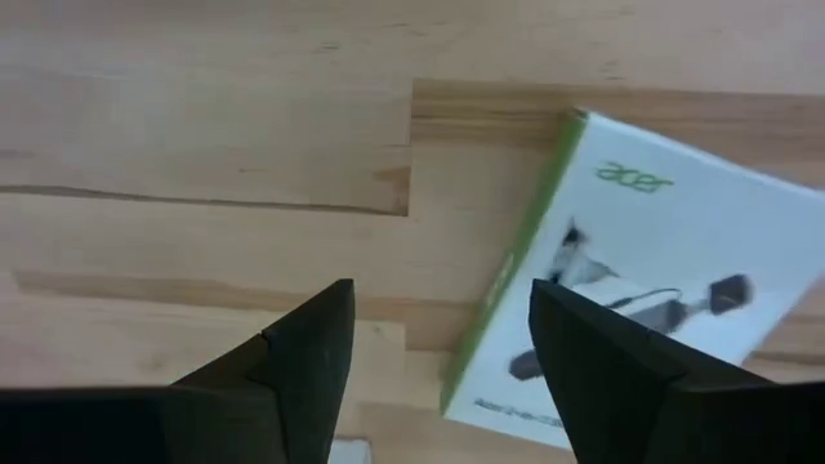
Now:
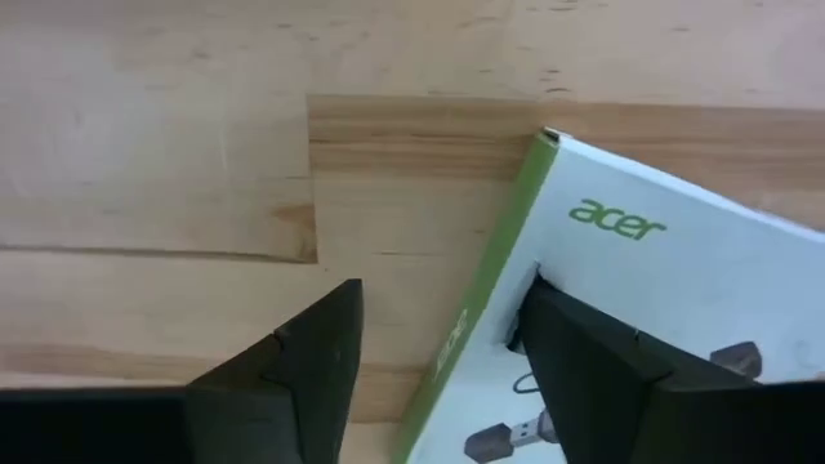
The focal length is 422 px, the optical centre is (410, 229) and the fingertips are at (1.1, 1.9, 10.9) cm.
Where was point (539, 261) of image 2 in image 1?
[572, 213]
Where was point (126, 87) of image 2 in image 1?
[269, 72]
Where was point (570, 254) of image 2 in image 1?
[596, 206]
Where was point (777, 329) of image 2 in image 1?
[769, 263]
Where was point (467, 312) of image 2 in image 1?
[513, 256]
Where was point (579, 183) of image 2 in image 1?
[604, 150]
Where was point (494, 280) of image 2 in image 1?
[534, 231]
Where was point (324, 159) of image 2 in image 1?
[421, 131]
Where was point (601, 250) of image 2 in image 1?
[620, 203]
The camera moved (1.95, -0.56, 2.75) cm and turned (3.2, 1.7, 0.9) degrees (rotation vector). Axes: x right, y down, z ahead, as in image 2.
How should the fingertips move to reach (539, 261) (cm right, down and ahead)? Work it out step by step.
Match in image 1: (572, 213)
Lens distortion: small
Corrected for the turn = (572, 213) rotated by (-3.2, -1.7, -0.9) degrees = (558, 234)
Shift in y = 234 - 261 = -27 px
Pixels from centre = 234 - 229 = 5 px
Depth = (focal length × move down - pixels from centre × move ahead) / shift = (422 × (-0.56) - 5 × 2.75) / (-27) = (-236.32 - 13.75) / (-27) = -250.07 / (-27) = 9.3 cm
Right of the camera = (x - centre x) × depth / focal length = (539 - 410) × 9.3 / 422 = 2.8 cm
Down from the camera = (y - centre y) × depth / focal length = (261 - 229) × 9.3 / 422 = 0.7 cm
Offset = (right, down, depth) - fingertips = (2.8, 0.7, 9.3) - (1.1, 1.9, 10.9) = (1.7, -1.2, -1.6) cm
Between the fingers? maybe
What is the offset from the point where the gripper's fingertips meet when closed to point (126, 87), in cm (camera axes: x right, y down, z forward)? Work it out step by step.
Match in image 1: (269, 72)
Lens distortion: small
Corrected for the turn = (269, 72) rotated by (-3.2, -1.7, -0.9) degrees = (255, 99)
Shift in x = 255 - 126 = 129 px
Pixels from centre = 255 - 410 = -155 px
Depth = (focal length × move right - pixels from centre × move ahead) / shift = (422 × 1.95 - (-155) × 2.75) / 129 = (822.9 - (-426.25)) / 129 = 1249.15 / 129 = 9.7 cm
Right of the camera = (x - centre x) × depth / focal length = (126 - 410) × 9.7 / 422 = -6.5 cm
Down from the camera = (y - centre y) × depth / focal length = (87 - 229) × 9.7 / 422 = -3.3 cm
Offset = (right, down, depth) - fingertips = (-6.5, -3.3, 9.7) - (1.1, 1.9, 10.9) = (-7.6, -5.2, -1.2) cm
Between the fingers? no
